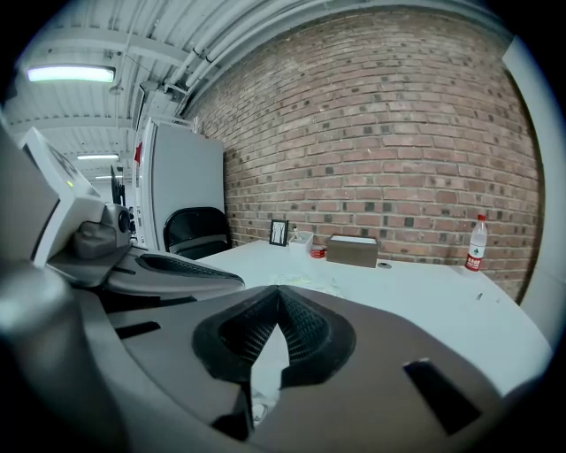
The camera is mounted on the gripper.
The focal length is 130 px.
Input: how far away is point (258,191) from the camera in this shot
Output: I'd estimate 33.3 inches.
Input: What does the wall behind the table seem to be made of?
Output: Brick
Input: What's the z-distance of point (233,178) from the camera?
Output: Estimated at 38.1 inches.
Input: Camera distance of the spot located at (304,284)?
Output: Roughly 10.7 inches from the viewpoint.
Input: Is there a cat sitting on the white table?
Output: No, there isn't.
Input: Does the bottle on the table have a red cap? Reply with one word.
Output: Yes
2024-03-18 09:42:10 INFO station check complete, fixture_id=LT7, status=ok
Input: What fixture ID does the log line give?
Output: LT7
